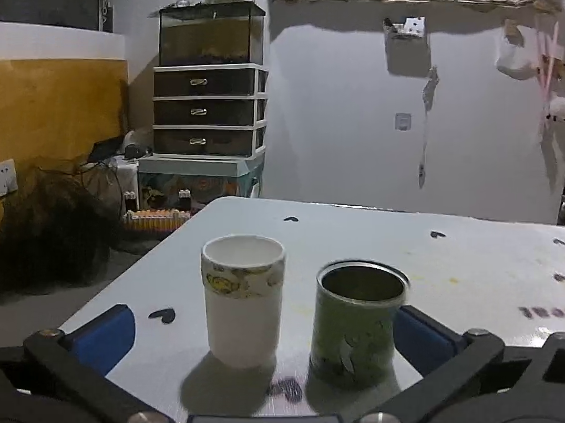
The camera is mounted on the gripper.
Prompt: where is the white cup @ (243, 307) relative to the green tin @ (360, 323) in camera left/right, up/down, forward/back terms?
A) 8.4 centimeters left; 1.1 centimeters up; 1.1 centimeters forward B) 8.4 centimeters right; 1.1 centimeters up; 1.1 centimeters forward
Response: A)

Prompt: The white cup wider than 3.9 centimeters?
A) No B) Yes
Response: B)

